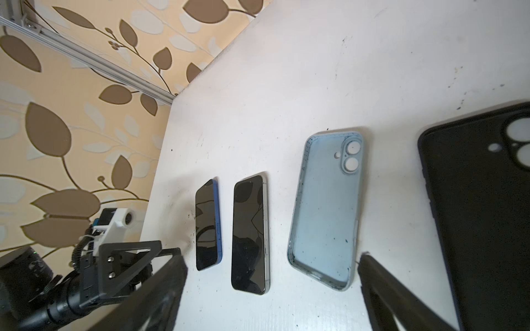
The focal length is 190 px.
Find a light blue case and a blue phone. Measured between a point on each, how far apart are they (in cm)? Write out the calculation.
Light blue case: at (323, 238), depth ≈ 20.5 cm
Blue phone: at (208, 247), depth ≈ 32.6 cm
Difference across the image ≈ 17.9 cm
Depth difference = 32.6 - 20.5 = 12.1 cm
Distance = √(difference across the image² + depth difference²) = √(17.9² + 12.1²) = 21.6 cm
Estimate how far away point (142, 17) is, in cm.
50.8
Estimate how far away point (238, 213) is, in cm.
29.5
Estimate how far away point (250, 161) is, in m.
0.323
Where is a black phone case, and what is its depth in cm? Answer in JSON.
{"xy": [477, 179], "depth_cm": 13.6}
